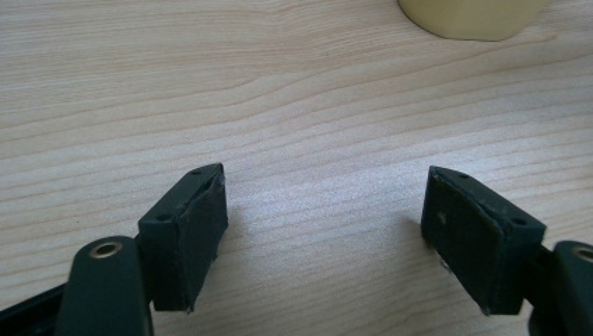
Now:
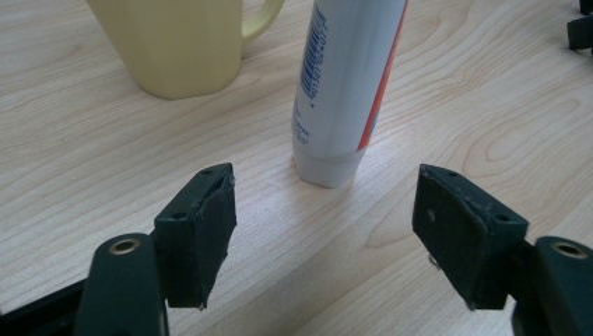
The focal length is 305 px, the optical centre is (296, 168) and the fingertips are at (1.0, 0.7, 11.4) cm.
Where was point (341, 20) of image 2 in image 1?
out of view
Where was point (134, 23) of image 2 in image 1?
out of view
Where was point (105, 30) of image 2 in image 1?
out of view
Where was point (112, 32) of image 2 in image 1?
out of view
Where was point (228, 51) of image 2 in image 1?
out of view
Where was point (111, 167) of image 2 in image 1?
[382, 97]
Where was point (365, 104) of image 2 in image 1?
out of view
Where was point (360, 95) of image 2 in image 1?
out of view
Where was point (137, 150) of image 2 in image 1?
[409, 86]
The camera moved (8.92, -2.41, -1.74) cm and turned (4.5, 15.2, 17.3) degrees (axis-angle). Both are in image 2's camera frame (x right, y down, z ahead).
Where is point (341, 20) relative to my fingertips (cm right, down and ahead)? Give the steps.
In image 1: out of view, so can't triangulate
Depth ≈ 9.2 cm
Right of the camera = (x − centre x) × depth ÷ focal length = (341 − 296) × 9.2 ÷ 305 = 1.4 cm
Down from the camera = (y − centre y) × depth ÷ focal length = (20 − 168) × 9.2 ÷ 305 = -4.5 cm
Offset = (right, down, depth) − fingertips = (1.4, -4.5, 9.2) − (1.0, 0.7, 11.4) = (0.4, -5.2, -2.2) cm
Would closing now pinch that exact spot? no
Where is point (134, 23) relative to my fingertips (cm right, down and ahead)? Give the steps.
In image 1: out of view, so can't triangulate
Depth ≈ 14.3 cm
Right of the camera = (x − centre x) × depth ÷ focal length = (134 − 296) × 14.3 ÷ 305 = -7.6 cm
Down from the camera = (y − centre y) × depth ÷ focal length = (23 − 168) × 14.3 ÷ 305 = -6.8 cm
Offset = (right, down, depth) − fingertips = (-7.6, -6.8, 14.3) − (1.0, 0.7, 11.4) = (-8.6, -7.5, 2.9) cm
Would closing now pinch that exact spot? no
